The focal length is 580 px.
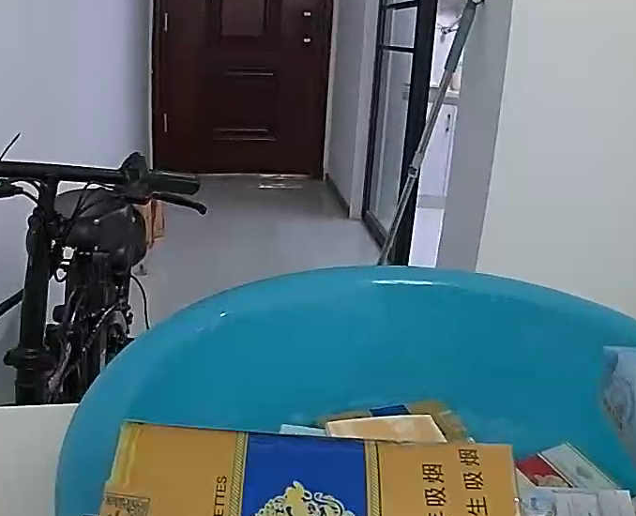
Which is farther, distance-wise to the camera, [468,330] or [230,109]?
[230,109]

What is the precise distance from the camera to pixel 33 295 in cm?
72.3

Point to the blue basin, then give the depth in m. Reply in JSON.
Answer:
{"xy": [244, 341], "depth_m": 0.318}

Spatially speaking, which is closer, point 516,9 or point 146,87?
point 516,9

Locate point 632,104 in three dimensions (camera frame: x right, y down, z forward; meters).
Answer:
(0.860, -0.463, 1.399)

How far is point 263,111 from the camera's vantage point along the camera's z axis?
12.881 ft

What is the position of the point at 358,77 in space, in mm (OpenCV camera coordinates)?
(228, -1037, 3176)

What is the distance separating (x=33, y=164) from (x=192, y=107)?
3.34 m

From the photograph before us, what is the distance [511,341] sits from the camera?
36.0 centimetres

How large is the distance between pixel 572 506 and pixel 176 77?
3.93 m

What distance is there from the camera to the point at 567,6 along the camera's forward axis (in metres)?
1.29

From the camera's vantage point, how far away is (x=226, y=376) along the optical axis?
0.995 feet

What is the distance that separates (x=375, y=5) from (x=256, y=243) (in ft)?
4.79

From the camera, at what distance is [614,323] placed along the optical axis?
13.10 inches

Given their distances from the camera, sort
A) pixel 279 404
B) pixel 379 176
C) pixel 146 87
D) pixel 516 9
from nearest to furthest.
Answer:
pixel 279 404, pixel 516 9, pixel 379 176, pixel 146 87

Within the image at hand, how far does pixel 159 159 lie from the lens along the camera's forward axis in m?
3.94

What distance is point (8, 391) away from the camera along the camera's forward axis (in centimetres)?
133.1

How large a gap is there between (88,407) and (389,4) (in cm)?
291.6
